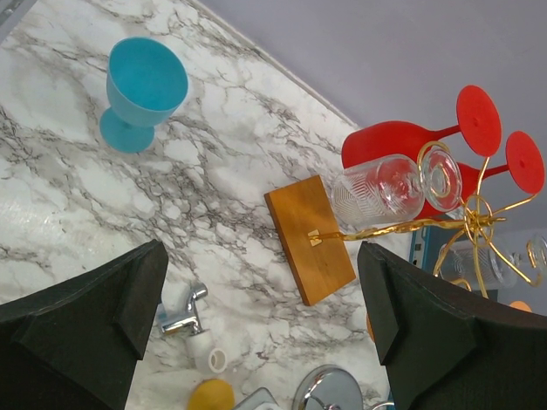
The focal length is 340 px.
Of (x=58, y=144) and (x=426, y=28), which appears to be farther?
(x=426, y=28)

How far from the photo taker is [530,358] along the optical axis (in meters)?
0.05

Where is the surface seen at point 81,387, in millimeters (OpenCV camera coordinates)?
(-49, 47, 87)

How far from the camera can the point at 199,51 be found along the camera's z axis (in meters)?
0.59

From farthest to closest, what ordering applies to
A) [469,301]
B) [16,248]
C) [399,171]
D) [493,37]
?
[493,37]
[16,248]
[399,171]
[469,301]

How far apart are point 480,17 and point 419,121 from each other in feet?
0.80

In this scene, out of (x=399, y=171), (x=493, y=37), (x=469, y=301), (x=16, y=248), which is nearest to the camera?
(x=469, y=301)

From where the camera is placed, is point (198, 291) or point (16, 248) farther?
point (198, 291)

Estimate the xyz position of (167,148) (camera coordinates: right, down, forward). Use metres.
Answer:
(-0.164, -0.087, 0.533)

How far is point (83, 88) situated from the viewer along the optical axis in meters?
0.48

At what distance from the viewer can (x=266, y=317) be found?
1.871 feet

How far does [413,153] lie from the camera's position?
1.304ft

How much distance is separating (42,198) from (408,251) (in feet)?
2.30

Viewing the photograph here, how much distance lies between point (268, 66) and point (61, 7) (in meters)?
0.34

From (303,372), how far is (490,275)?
1.123 feet

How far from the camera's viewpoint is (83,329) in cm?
8.8

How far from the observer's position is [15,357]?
0.216 ft

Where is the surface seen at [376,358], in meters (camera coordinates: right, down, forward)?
(0.206, 0.308, 0.675)

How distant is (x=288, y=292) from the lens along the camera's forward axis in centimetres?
59.9

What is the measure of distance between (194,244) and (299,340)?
251 mm

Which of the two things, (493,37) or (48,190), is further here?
(493,37)

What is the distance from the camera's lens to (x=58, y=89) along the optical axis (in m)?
0.47

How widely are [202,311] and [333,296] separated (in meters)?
0.26
